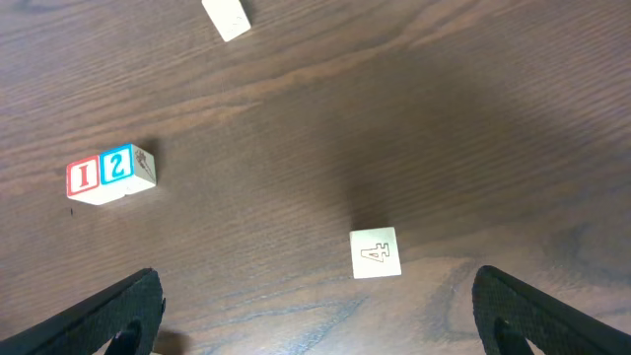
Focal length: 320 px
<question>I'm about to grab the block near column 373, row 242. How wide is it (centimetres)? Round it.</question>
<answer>3 cm</answer>
